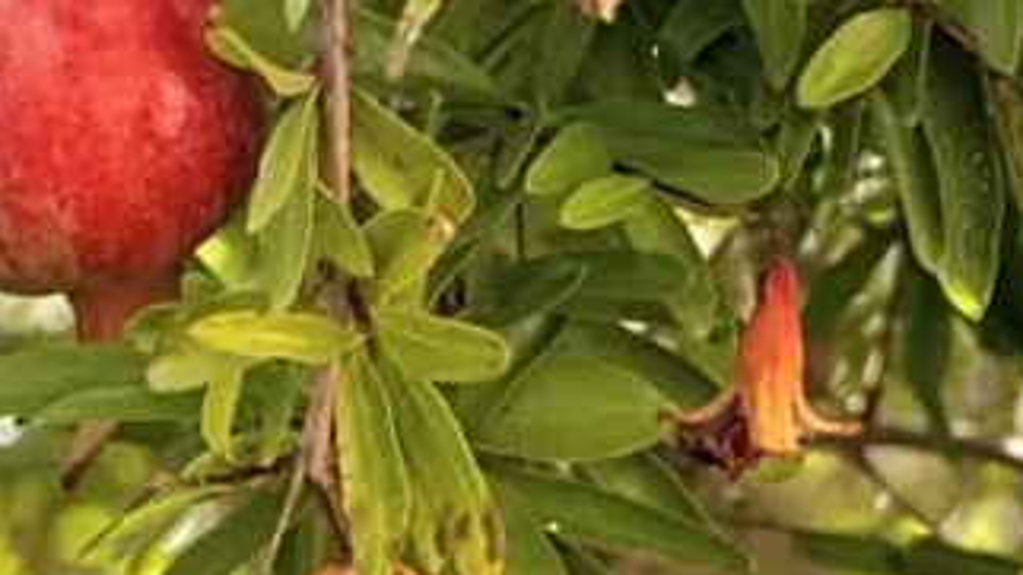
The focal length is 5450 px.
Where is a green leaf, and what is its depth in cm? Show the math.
Location: (964, 179)
Edge pixels: (954, 49), (976, 316)
Size in the image = sqrt((976 - 954)**2 + (316 - 49)**2) = 268 px
True size ~ 4.7 cm
Depth = focal length * true size / size in the image = 5450 * 4.7 / 268 = 95.6 cm
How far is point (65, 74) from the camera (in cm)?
87.4
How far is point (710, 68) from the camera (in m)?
0.97
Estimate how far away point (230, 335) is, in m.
0.84
